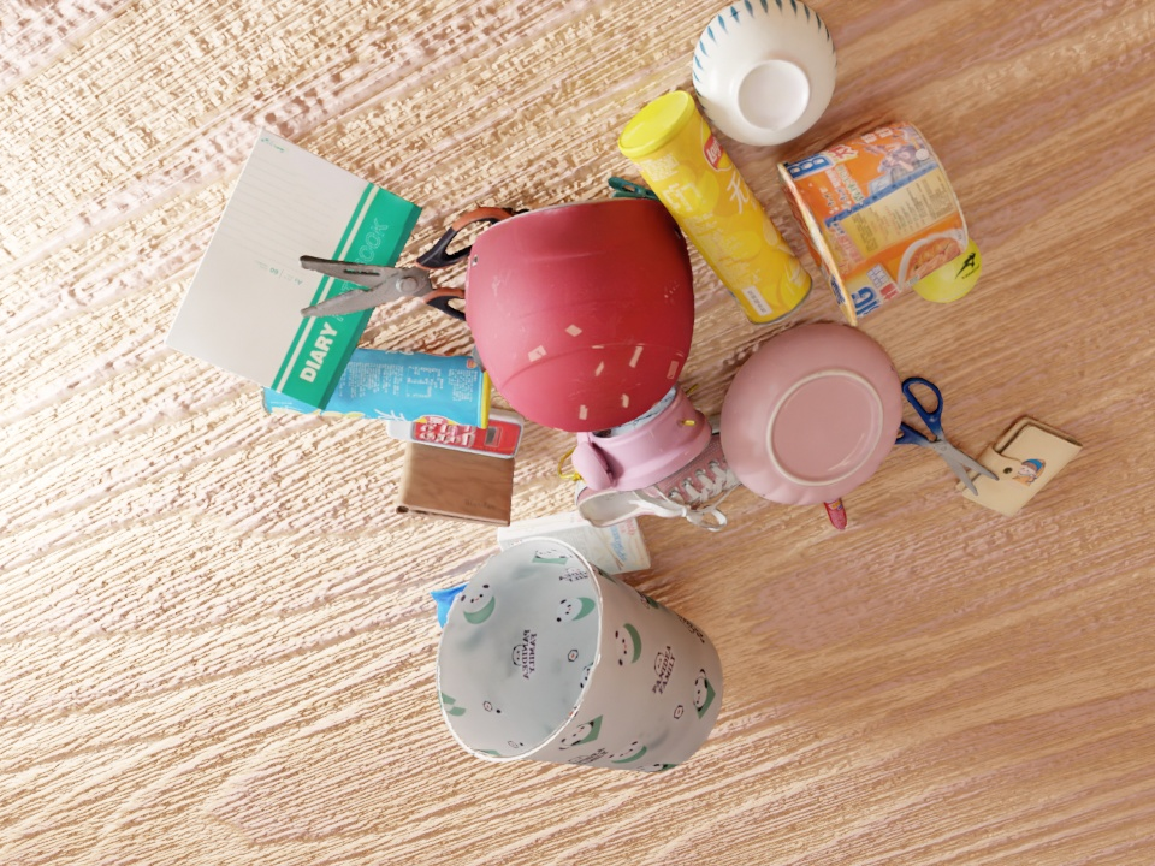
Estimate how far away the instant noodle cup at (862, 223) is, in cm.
92.1
